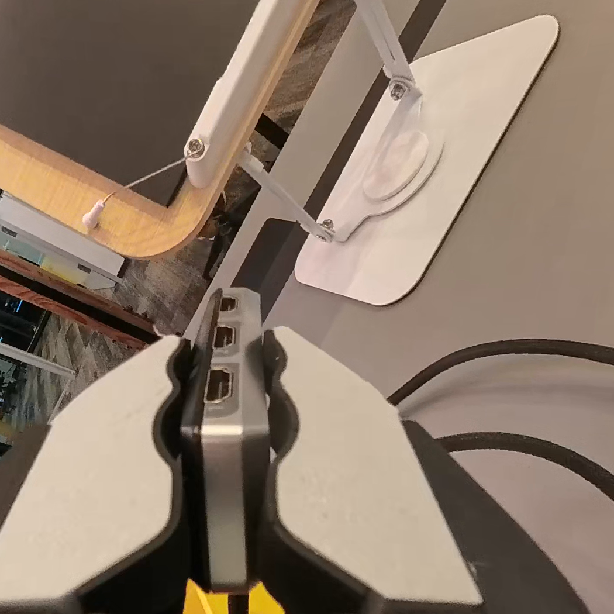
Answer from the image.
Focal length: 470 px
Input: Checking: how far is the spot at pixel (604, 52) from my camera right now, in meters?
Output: It's roughly 0.347 m from the lens.
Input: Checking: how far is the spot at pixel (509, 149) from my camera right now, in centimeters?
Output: The depth is 36.4 cm.
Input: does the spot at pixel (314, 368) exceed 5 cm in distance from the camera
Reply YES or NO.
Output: YES.
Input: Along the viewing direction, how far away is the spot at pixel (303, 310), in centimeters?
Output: I'd say 45.8 cm.
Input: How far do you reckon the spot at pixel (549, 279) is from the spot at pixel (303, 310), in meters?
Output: 0.215 m
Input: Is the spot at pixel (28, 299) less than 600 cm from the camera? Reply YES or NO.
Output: YES.
